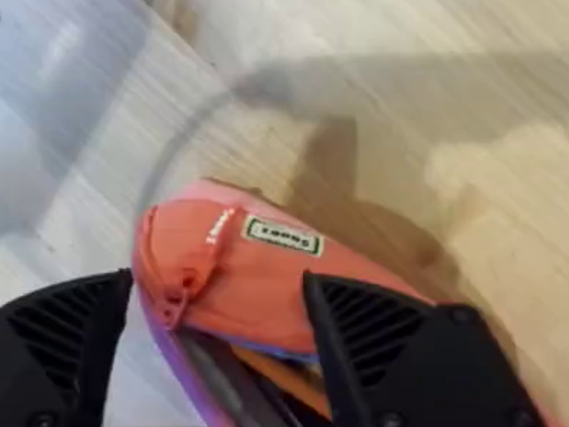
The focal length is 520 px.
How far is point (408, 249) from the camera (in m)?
0.267
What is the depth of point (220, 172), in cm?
27.4
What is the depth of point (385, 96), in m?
0.251
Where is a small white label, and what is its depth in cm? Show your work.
Position in the image: (265, 230)
Edges: (245, 225), (322, 248)
Size in pixels = sqrt((322 - 245)^2 + (248 - 225)^2) = 80 px
Real size ≈ 3.6 cm
Distance = focal length * real size / size in pixels = 520 * 3.6 / 80 = 23.4 cm
